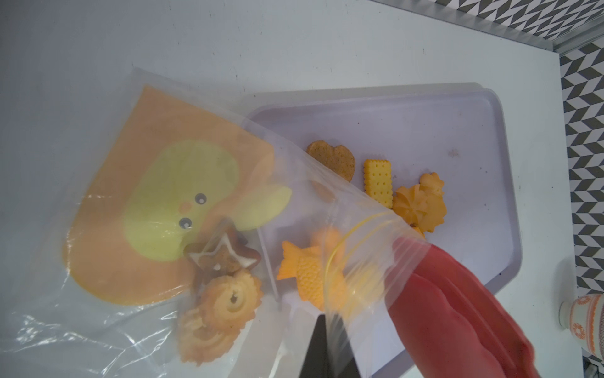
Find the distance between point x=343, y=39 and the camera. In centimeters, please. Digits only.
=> 22.9
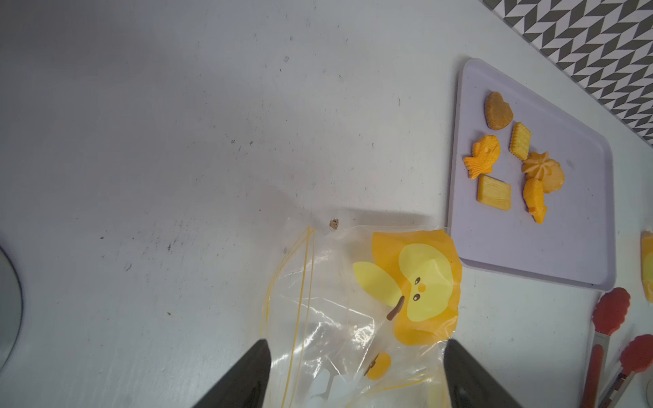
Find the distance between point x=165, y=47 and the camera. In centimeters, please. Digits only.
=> 20.2
